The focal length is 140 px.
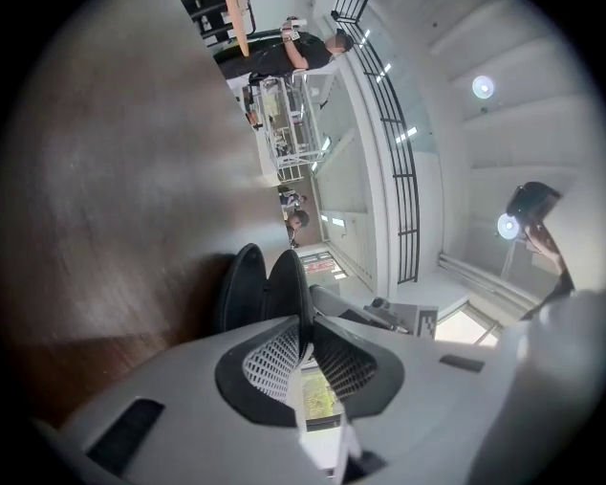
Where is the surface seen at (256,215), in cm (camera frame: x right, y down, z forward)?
(-10.8, -6.3, 32.7)

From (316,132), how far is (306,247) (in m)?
5.199

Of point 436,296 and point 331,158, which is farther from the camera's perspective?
point 331,158

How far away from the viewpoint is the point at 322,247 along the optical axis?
6.722 metres

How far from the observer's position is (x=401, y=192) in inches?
106.92

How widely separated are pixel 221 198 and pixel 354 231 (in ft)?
14.853

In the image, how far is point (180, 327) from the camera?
0.075 meters

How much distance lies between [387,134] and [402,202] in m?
1.542

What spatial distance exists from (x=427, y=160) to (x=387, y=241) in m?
2.504

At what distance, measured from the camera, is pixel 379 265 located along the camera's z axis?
283.8 centimetres

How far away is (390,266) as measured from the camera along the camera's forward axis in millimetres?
2787

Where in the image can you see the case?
(257, 283)

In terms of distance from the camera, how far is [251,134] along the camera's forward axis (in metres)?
0.394

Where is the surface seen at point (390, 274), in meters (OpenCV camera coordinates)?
(1.906, 0.686, 2.826)

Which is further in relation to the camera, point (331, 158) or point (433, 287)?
point (331, 158)

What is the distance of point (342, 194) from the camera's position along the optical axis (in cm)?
454.1

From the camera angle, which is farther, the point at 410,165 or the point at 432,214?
the point at 432,214

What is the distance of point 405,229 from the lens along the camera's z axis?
2916mm
